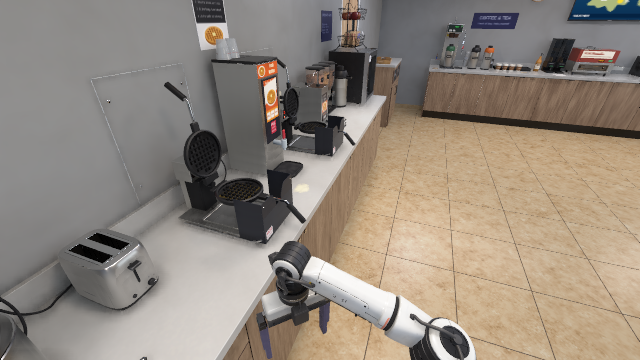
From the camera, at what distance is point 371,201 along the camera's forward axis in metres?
2.987

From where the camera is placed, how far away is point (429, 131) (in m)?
4.846

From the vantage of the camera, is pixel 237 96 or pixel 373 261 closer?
pixel 237 96

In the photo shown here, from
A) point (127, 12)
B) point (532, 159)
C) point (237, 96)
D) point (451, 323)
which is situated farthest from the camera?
point (532, 159)

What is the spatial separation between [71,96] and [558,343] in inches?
105.94

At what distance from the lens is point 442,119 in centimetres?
542.6

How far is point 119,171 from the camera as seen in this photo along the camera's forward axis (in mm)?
1059

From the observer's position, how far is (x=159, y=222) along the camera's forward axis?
48.73 inches

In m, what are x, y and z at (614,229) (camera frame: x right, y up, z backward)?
(2.769, -0.465, -2.602)

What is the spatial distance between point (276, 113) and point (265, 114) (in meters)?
0.120

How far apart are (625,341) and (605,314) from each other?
0.183 m

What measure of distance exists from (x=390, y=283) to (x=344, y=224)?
1.887 feet

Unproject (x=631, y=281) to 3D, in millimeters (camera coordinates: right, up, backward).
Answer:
(2348, -765, -2086)

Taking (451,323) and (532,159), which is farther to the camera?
(532,159)

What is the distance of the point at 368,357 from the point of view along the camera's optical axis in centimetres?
161.2

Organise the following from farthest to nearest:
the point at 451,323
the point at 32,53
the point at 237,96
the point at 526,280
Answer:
1. the point at 526,280
2. the point at 237,96
3. the point at 32,53
4. the point at 451,323

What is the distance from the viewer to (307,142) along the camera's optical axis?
6.568 feet

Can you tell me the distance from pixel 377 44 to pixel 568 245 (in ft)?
15.496

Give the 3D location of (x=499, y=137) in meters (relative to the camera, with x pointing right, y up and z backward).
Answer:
(2.991, 0.708, -4.612)

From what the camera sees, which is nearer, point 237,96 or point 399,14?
point 237,96

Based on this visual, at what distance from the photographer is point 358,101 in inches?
114.71

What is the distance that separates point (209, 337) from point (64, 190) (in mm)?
669

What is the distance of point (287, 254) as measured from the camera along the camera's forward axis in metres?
0.508
